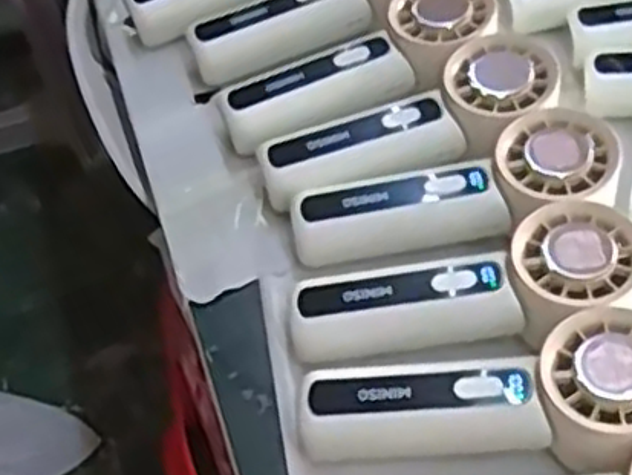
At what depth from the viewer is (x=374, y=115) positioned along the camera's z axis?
19.67 inches

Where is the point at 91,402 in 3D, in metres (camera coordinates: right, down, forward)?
(-0.298, 0.219, 1.296)

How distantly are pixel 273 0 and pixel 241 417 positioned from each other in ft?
0.84

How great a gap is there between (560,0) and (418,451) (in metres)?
0.30

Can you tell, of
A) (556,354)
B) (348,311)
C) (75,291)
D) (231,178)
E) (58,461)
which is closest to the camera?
(556,354)

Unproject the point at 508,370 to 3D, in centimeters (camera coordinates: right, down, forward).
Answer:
(8.0, 5.5, 39.4)

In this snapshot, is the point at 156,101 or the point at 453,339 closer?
the point at 453,339

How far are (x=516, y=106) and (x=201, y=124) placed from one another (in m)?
0.18

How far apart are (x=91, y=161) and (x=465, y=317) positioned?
120.0cm

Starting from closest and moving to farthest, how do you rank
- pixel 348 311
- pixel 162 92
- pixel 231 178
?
pixel 348 311, pixel 231 178, pixel 162 92

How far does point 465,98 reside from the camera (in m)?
0.49

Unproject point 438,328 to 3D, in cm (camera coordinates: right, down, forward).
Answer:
(5.5, 4.1, 42.7)

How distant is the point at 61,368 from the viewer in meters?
1.33

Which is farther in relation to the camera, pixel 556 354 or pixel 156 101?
pixel 156 101

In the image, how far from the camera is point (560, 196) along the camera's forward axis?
0.44 metres

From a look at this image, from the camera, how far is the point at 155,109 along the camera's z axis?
57.0 cm

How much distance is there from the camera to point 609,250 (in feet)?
1.35

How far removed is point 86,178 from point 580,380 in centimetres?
129.0

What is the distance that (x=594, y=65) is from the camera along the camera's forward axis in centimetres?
53.4

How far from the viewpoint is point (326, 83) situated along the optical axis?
1.695 feet

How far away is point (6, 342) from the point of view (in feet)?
4.52

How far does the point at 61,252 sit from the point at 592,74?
1052mm

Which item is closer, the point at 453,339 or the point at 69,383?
the point at 453,339
